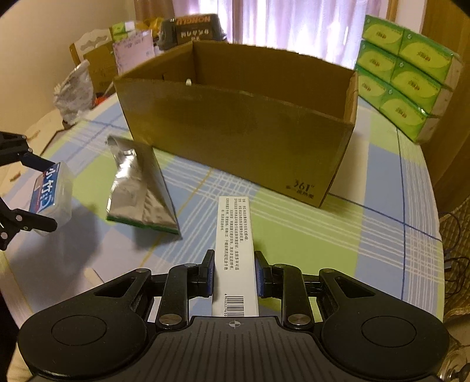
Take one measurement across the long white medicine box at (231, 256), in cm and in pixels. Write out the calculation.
Actual span ~ 2.2 cm
Endpoints: (214, 256), (253, 256)
Apparent span = 253 - 214 = 39 px
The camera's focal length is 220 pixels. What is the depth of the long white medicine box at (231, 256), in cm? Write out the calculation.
Distance from the camera = focal length * actual span / apparent span = 220 * 2.2 / 39 = 12.4 cm
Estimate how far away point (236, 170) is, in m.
0.293
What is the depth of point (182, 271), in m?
0.092
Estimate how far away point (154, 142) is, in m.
0.335
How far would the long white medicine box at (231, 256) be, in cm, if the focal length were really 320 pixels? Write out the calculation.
Distance from the camera = focal length * actual span / apparent span = 320 * 2.2 / 39 = 18.1 cm
